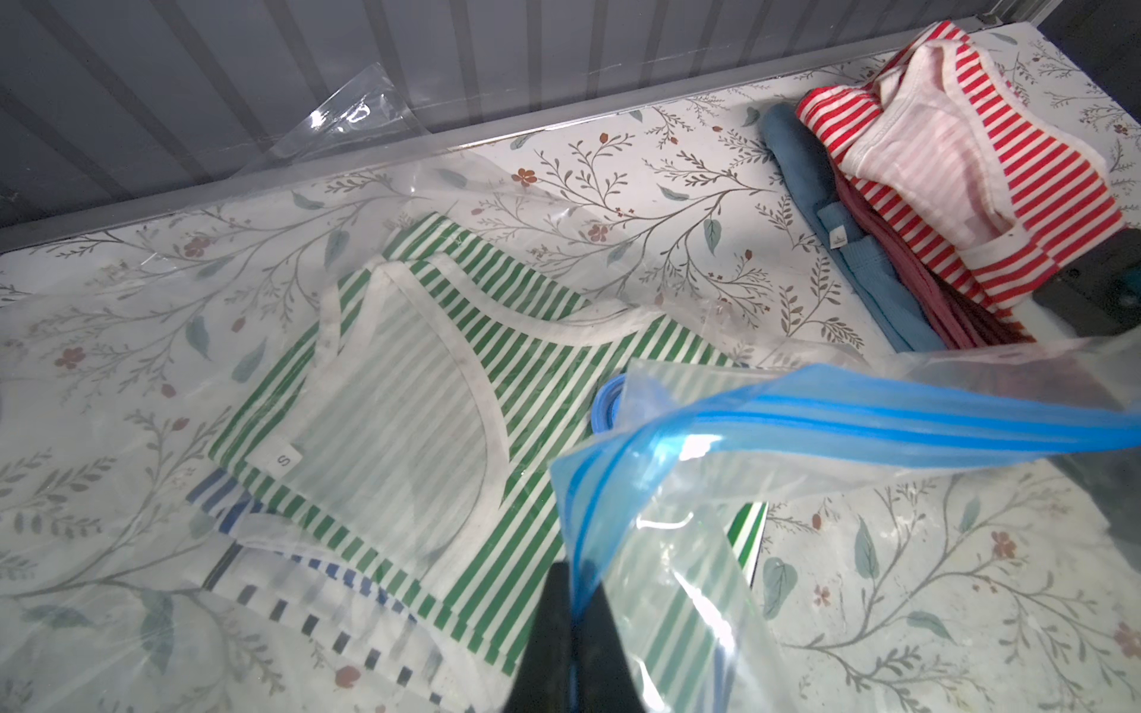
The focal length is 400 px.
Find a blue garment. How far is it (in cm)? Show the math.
Position in the image: (861, 261)
Endpoints: (769, 110), (918, 351)
Span in pixels = sqrt((918 - 769)^2 + (351 - 110)^2) = 283 px
Actual span: about 21.7 cm
Depth = focal length * actual span / span in pixels = 400 * 21.7 / 283 = 30.7 cm
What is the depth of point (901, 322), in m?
0.277
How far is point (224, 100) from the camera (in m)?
0.281
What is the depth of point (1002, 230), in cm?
24.9
